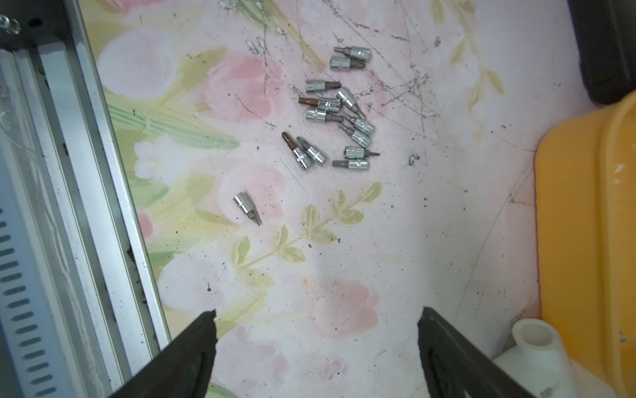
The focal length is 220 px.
What's the camera's distance to the spot at pixel (393, 219) (millimetres)?
Answer: 220
Depth reading at the spot at pixel (90, 193) (millimetres)?
Answer: 201
depth of the spot at pixel (378, 171)
(in millimetres)
Answer: 218
For this image, determine the depth of the spot at pixel (355, 161). (in millimetres)
Answer: 207
From this vantage point, how far off is the spot at pixel (357, 58) (millimetres)?
Answer: 207
